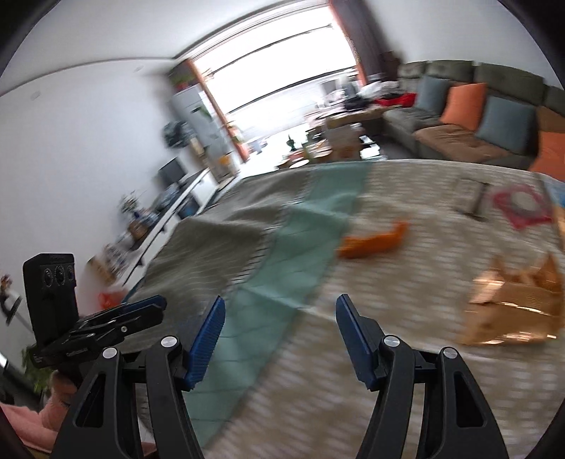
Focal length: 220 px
**Question:** In the actual world, the spot at (199, 119) is how far from the spot at (456, 309)?
**Answer:** They're about 3.51 m apart.

**Question:** In the actual world, the spot at (147, 218) is how far from the spot at (155, 173)?
**Answer:** They're about 0.80 m apart.

**Question:** In the actual world, the spot at (384, 122) is how far from the spot at (114, 127)?
**Answer:** They're about 2.93 m apart.

**Question:** In terms of distance from the camera, does the spot at (384, 122) exceed the spot at (155, 173)?
**Answer:** no

**Question:** I need to know: is the spot at (114, 127) over 1 m from the camera?
**Answer:** yes

**Question:** Which has the larger distance to the camera, the spot at (147, 218) or the spot at (456, 309)?
**Answer:** My answer is the spot at (147, 218).

